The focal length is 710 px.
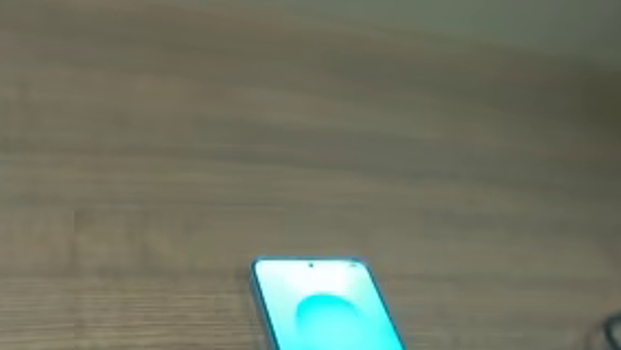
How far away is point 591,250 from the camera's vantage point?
20.04 inches

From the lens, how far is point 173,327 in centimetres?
33.1

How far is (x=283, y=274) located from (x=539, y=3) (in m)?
0.509

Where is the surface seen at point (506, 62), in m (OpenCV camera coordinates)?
(0.198, -0.112, 0.744)

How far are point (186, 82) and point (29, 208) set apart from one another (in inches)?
7.10

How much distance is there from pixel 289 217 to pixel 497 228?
0.511 ft

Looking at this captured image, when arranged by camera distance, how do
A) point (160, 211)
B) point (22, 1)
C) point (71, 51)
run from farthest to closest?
1. point (22, 1)
2. point (71, 51)
3. point (160, 211)

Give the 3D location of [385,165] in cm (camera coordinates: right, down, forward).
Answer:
(5.3, -0.6, 51.1)

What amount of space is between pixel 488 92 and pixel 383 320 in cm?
36.0

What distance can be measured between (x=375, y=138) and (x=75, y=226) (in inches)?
9.77

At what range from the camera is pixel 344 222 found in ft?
1.449

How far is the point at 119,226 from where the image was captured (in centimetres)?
37.5

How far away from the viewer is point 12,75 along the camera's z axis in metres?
0.452

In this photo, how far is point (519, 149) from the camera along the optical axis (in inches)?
23.52

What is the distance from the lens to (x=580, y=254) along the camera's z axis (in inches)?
19.71

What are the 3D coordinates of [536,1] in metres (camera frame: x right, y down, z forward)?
(0.229, -0.174, 0.753)

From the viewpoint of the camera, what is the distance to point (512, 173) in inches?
22.13

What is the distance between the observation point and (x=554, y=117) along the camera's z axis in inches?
26.53

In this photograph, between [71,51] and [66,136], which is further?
[71,51]

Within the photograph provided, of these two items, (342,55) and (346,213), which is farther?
(342,55)

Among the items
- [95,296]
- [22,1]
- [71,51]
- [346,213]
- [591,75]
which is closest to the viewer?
[95,296]

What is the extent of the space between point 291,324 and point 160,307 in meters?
0.065

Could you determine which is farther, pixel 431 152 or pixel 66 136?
pixel 431 152
